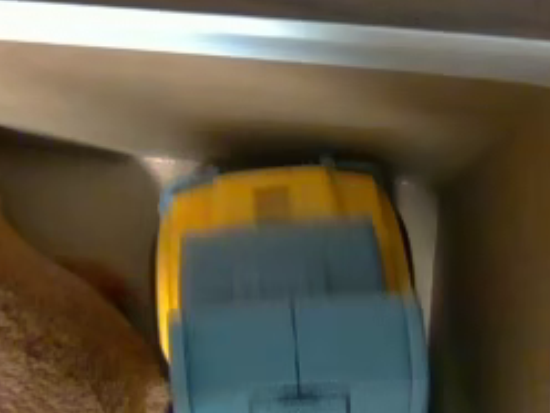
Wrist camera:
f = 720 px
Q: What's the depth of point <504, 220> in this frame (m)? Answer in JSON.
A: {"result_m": 0.138}
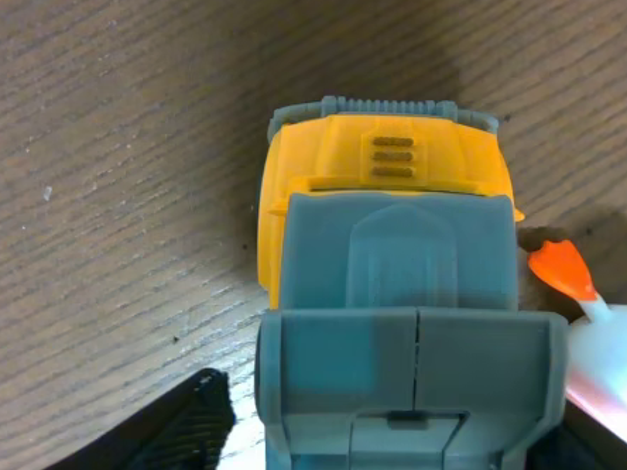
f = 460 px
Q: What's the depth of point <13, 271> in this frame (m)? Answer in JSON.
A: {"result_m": 0.147}
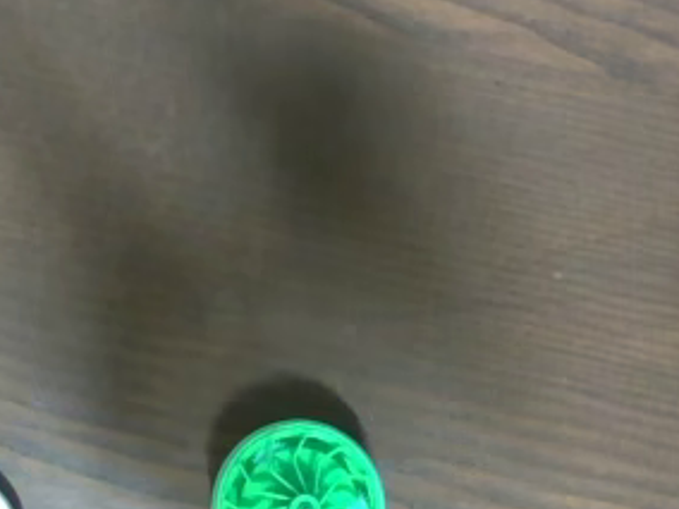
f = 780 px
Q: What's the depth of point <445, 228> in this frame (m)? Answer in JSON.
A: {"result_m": 0.283}
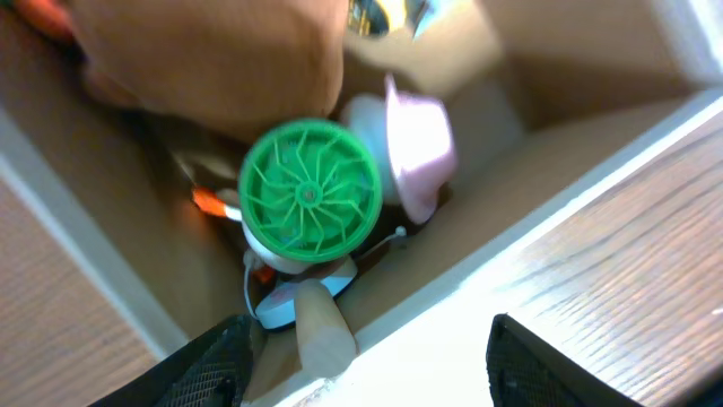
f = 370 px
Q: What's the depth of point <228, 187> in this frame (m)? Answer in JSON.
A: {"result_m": 0.194}
